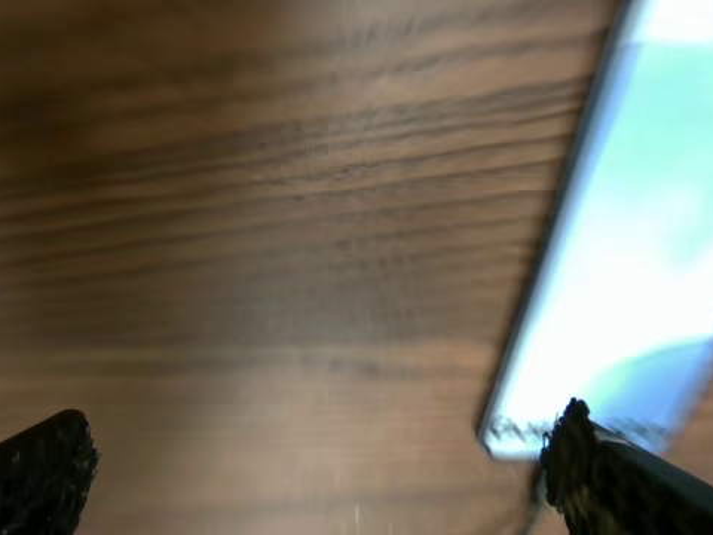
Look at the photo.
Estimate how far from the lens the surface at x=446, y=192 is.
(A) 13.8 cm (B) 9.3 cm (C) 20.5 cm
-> A
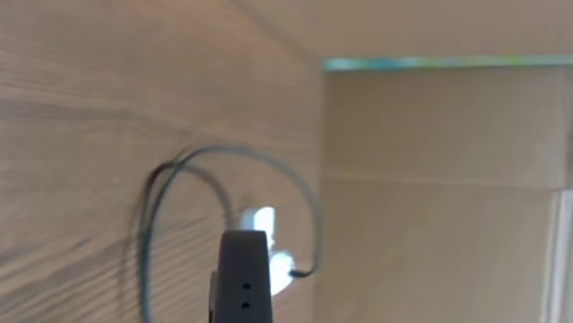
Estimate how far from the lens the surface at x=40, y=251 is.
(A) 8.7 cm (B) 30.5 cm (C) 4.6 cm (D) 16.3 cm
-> B
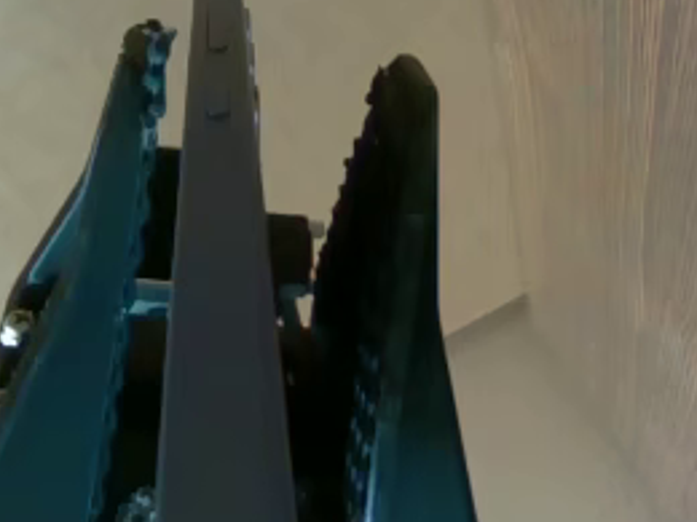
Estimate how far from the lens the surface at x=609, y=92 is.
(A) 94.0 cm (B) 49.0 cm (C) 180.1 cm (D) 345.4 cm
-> B
